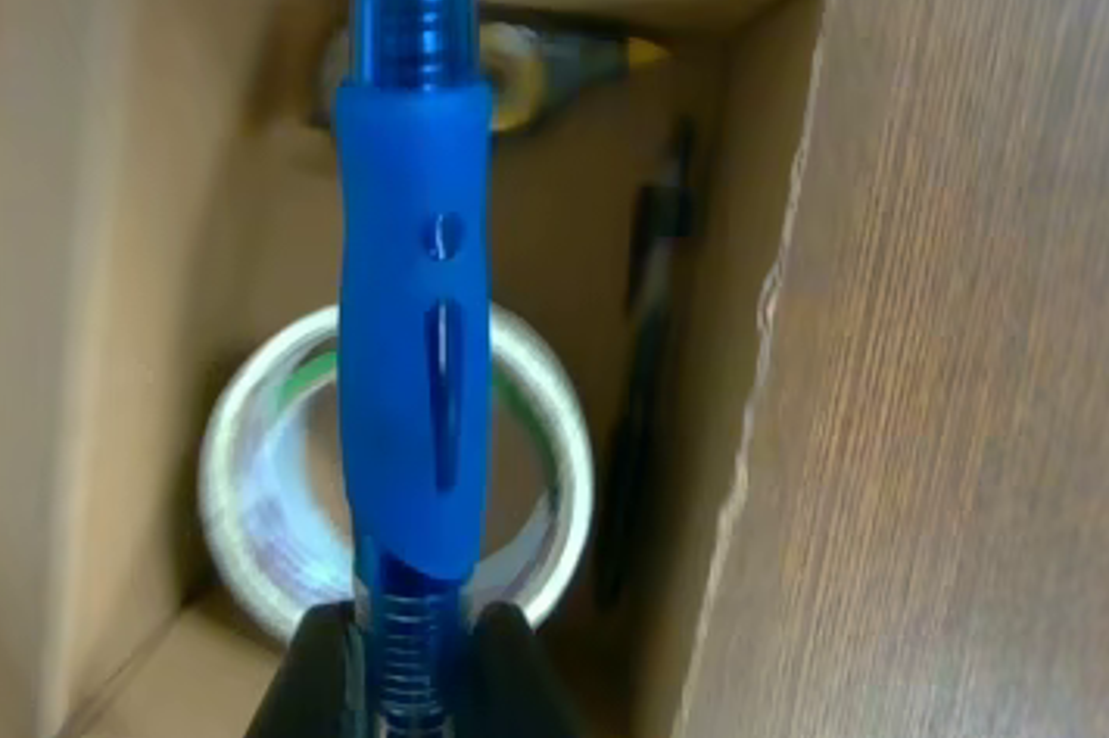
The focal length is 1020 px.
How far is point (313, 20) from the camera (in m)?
0.297
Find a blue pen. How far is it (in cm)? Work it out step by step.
Location: (412, 113)
Edge pixels: (341, 334), (487, 334)
Apparent size = 487 - 341 = 146 px
Physical size: about 1.2 cm
Distance = focal length * physical size / apparent size = 1020 * 1.2 / 146 = 8.4 cm
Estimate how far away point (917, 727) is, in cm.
30.3
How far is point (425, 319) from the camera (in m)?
0.080
